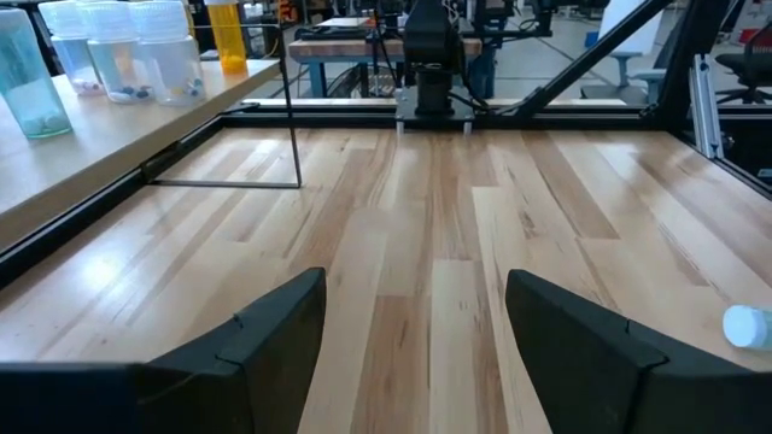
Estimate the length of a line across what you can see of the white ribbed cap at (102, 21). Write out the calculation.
Real span ≈ 3.2 cm
Edge pixels: (83, 21), (132, 21)
Span in pixels = 132 - 83 = 49 px
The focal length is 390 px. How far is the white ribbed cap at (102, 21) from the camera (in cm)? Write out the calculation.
Distance from the camera = focal length × real span / span in pixels = 390 × 3.2 / 49 = 25.5 cm
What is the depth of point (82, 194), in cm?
17.7
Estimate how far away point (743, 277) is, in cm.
31.3
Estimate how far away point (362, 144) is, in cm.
59.4
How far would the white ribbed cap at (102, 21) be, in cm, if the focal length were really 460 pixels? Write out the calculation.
Distance from the camera = focal length × real span / span in pixels = 460 × 3.2 / 49 = 30.0 cm
